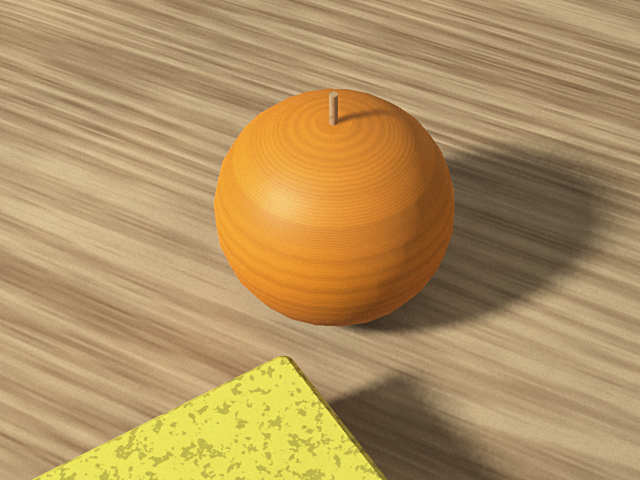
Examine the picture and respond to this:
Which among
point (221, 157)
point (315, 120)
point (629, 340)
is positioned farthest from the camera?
point (221, 157)

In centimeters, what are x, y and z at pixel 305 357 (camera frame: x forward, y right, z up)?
(35.6, -0.4, -3.6)

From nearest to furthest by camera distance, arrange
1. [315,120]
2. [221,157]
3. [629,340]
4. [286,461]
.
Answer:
[286,461], [315,120], [629,340], [221,157]

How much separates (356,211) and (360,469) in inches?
2.79

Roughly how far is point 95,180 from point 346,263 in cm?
12.9

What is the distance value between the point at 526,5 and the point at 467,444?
22.1 centimetres

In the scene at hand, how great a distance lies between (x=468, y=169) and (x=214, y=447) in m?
0.162

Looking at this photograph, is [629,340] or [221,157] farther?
[221,157]

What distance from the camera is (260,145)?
33.1cm

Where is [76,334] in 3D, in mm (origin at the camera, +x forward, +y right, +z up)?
(364, -76, -30)

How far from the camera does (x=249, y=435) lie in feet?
0.979

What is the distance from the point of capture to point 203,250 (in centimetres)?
38.8

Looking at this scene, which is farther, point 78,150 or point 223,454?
point 78,150

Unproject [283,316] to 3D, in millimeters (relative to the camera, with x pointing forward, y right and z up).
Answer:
(368, -12, -24)

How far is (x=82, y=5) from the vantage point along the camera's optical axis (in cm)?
48.8

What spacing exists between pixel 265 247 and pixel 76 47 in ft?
0.599

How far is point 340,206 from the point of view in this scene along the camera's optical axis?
0.318 metres

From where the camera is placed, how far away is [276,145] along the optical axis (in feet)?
1.076

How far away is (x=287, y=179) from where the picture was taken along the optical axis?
0.322 m

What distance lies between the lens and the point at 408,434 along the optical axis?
336 millimetres

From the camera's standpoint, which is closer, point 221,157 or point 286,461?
point 286,461

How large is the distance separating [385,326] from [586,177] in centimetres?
10.0

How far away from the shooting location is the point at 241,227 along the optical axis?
33.0 cm
